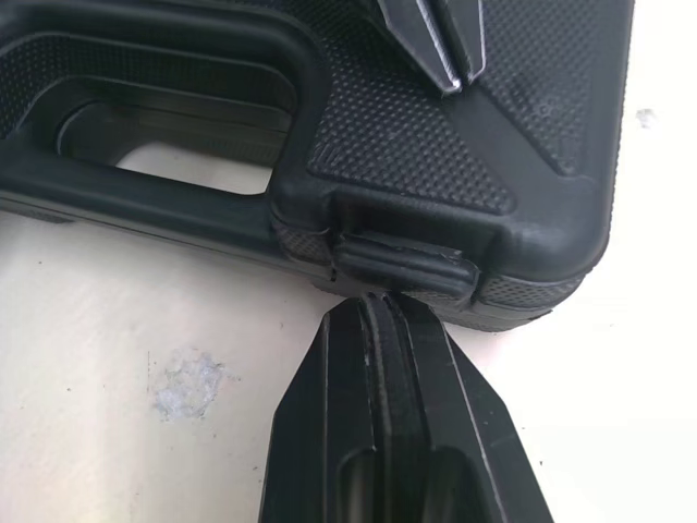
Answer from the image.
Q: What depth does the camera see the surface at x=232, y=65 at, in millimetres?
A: Approximately 108 mm.
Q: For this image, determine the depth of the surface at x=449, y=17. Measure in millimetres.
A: Approximately 79 mm.
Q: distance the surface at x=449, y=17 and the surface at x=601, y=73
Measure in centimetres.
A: Approximately 3.5 cm.
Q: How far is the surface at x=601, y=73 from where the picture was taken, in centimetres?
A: Approximately 8.6 cm.
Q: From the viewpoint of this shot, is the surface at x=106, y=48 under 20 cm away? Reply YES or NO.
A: YES.
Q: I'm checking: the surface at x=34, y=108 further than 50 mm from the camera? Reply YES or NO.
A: YES.
